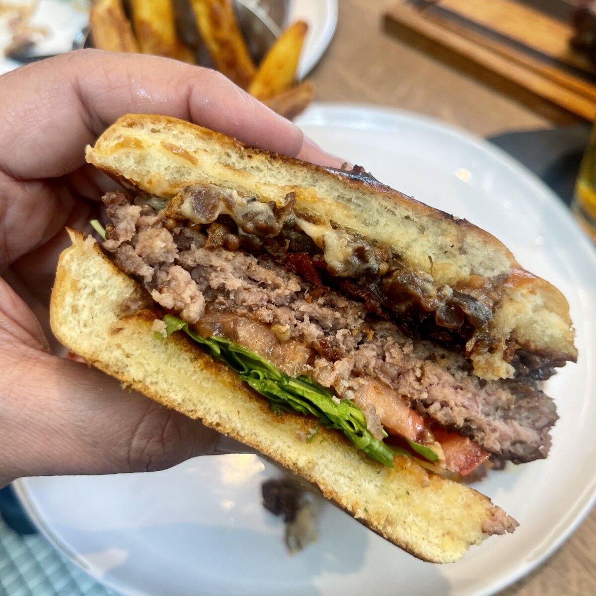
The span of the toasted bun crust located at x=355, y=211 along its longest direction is 106 millimeters.
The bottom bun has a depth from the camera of 139 millimeters.
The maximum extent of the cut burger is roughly 114 millimeters.
